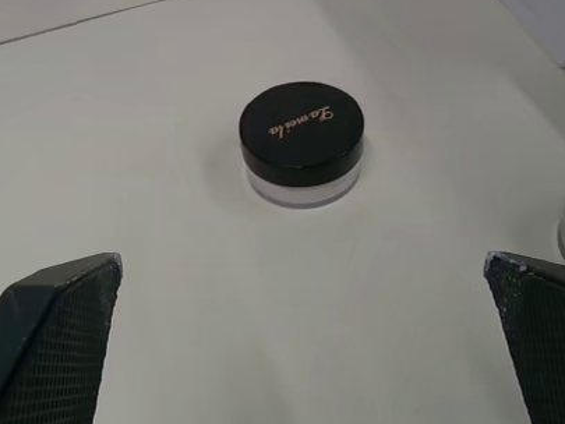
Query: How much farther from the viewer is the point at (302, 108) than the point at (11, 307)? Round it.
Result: 17 cm
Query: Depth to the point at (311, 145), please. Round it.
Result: 22 cm
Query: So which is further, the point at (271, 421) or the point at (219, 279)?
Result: the point at (219, 279)
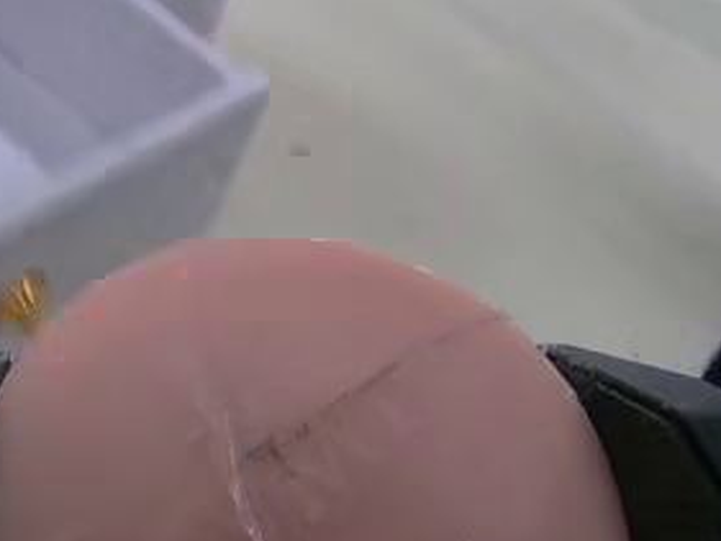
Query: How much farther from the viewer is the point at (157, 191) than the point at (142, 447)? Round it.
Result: 13 cm
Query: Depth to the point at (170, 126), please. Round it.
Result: 20 cm
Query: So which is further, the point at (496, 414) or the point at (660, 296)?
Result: the point at (660, 296)
